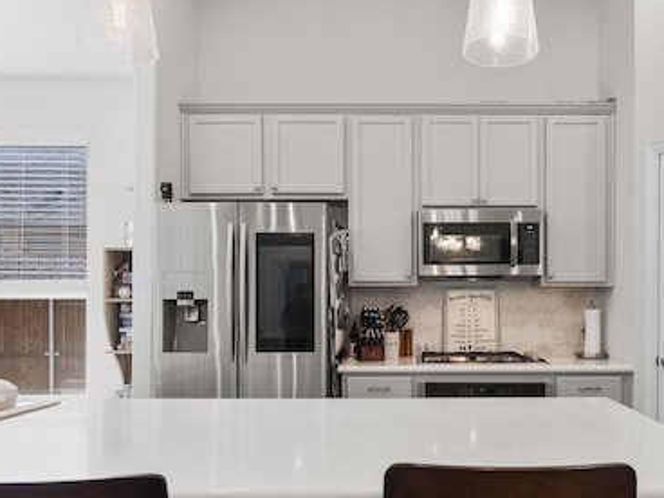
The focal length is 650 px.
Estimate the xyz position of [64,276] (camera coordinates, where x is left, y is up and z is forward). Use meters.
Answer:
(2.01, -0.23, 5.26)

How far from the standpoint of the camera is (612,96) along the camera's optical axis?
12.4 ft

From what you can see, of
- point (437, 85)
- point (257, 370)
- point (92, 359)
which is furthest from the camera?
point (92, 359)

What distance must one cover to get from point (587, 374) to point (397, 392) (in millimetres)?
1045

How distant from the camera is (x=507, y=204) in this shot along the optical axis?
3808 millimetres

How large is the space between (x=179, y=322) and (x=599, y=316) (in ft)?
8.03

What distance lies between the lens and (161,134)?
12.3 feet

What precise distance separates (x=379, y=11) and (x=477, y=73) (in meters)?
0.75

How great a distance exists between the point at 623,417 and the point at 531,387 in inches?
66.6

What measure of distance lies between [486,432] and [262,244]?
212 cm

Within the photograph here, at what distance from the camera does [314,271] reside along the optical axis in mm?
3490

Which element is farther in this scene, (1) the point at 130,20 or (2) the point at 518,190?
(2) the point at 518,190

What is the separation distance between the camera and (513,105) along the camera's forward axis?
151 inches

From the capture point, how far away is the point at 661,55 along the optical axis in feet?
10.9

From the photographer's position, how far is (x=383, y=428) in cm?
168

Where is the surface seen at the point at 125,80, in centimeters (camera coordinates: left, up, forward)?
(151, 125, 522)

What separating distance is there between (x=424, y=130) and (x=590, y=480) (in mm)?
3161

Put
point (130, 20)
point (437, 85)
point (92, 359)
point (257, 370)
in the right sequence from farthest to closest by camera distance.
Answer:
point (92, 359) → point (437, 85) → point (257, 370) → point (130, 20)

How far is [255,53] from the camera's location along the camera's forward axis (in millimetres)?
4399

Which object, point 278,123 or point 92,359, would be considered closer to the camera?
point 278,123

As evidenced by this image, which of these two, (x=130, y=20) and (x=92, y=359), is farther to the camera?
(x=92, y=359)

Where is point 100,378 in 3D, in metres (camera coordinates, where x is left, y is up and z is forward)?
(1.70, -0.97, 5.03)

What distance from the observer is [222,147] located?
13.3ft
